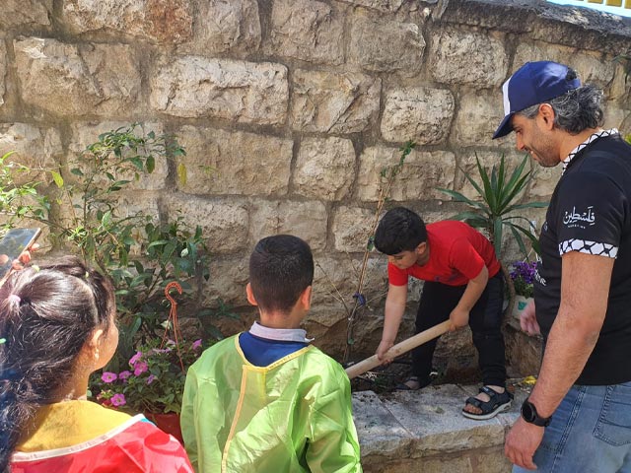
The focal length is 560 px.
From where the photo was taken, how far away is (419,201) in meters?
3.32

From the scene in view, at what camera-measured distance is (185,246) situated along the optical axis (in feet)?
8.57

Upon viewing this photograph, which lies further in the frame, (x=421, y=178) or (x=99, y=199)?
(x=421, y=178)

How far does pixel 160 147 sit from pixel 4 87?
71cm

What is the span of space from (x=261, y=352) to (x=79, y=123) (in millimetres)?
1604

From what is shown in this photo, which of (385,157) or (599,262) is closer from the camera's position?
(599,262)

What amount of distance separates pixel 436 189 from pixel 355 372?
1210 mm

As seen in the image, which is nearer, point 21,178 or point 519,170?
point 21,178

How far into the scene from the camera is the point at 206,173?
2840 millimetres

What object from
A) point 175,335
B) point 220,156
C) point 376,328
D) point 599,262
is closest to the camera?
point 599,262

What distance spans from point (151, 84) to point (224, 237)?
0.84m

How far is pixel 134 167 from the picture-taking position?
268cm

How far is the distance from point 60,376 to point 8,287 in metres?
0.22

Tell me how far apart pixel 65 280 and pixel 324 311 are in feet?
6.98

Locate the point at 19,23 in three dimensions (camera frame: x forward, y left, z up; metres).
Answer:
(2.47, 1.31, 0.94)

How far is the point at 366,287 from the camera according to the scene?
10.8 ft

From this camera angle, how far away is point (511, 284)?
10.5 feet

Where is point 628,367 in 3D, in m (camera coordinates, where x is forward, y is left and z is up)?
(1.66, -0.93, -0.39)

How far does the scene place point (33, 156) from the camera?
8.43 ft

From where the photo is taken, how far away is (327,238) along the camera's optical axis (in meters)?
3.17

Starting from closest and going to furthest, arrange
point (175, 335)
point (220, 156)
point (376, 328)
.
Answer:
1. point (175, 335)
2. point (220, 156)
3. point (376, 328)

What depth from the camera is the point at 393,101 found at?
3102mm

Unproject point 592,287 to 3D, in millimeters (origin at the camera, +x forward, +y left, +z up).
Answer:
(1501, -742, -136)
